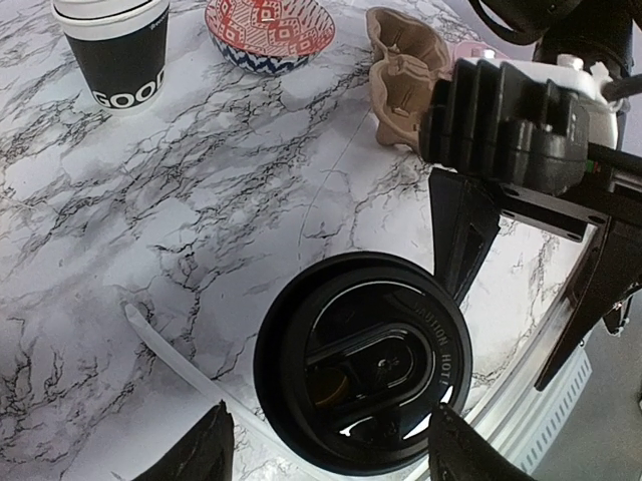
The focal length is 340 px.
**Vertical direction only, in the image: which way is the cup from the smooth black plastic lid, up or down?
a. up
b. down**
a.

**Does the cup have to move left or right to be centred horizontally in the picture?
a. left
b. right**
b.

**Select left or right: which side of the hand is the smooth black plastic lid on in the photo?
a. right
b. left**
a.

